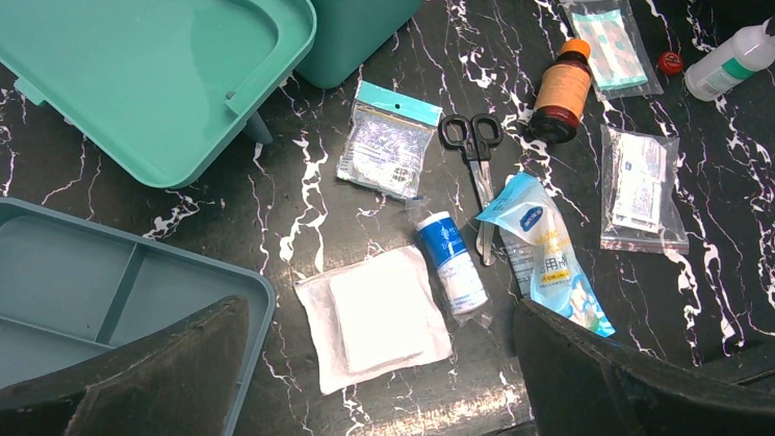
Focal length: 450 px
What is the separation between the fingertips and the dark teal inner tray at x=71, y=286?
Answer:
The gap from the gripper tips to the dark teal inner tray at x=71, y=286 is around 292 mm.
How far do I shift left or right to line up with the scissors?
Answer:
The arm's lateral step to align the jaws with the scissors is 75 mm right.
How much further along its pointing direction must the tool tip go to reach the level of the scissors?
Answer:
Only counting the approach direction, the scissors is forward of the fingertip plane by 275 mm.
